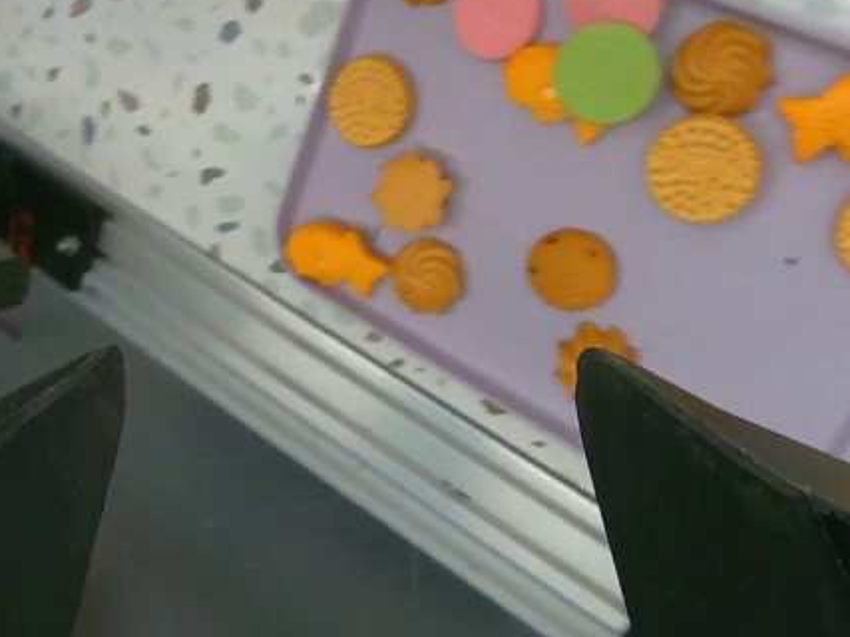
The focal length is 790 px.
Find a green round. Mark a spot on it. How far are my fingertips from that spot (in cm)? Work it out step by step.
Where the fingertips would meet: pixel (349, 363), depth ≈ 14.9 cm
Green round: pixel (608, 78), depth ≈ 34.2 cm
Ahead = object depth - fingertip depth = 34.2 - 14.9 = 19.3 cm
Right of the fingertips ≈ 11.2 cm
Down from the fingertips ≈ -10.1 cm
Total distance = √(ahead² + right² + down²) = √(19.3² + 11.2² + (-10.1)²) = 24.5 cm
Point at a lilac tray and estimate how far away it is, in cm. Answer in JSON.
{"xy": [745, 311], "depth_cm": 35.4}
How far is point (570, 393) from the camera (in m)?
0.40
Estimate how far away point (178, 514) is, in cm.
55.7
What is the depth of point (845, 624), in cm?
6.7
